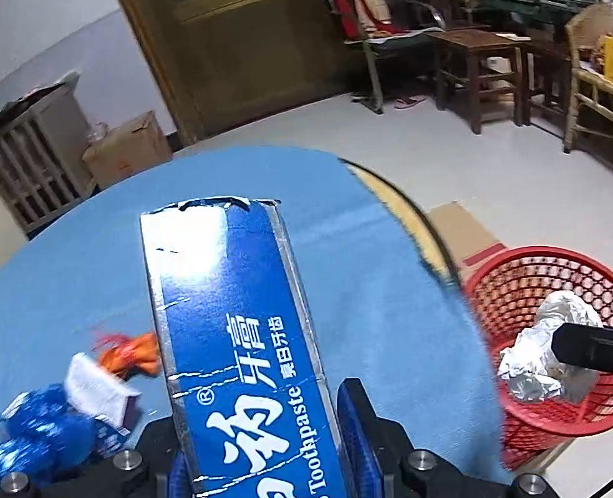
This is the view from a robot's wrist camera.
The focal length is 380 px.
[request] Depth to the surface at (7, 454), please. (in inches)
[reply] 7.2
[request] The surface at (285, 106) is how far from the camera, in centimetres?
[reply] 266.6
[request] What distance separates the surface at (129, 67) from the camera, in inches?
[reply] 84.7
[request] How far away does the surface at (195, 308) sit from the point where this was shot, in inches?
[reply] 3.7
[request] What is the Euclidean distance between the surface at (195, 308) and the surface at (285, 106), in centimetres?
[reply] 278.5
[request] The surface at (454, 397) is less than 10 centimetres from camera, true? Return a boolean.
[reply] false
